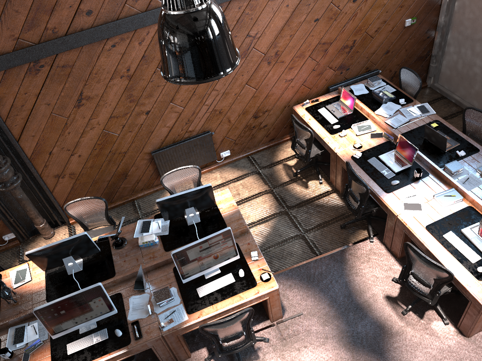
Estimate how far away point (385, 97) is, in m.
6.735
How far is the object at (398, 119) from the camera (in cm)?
637.2
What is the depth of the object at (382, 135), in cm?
614.4
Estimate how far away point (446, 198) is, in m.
5.134
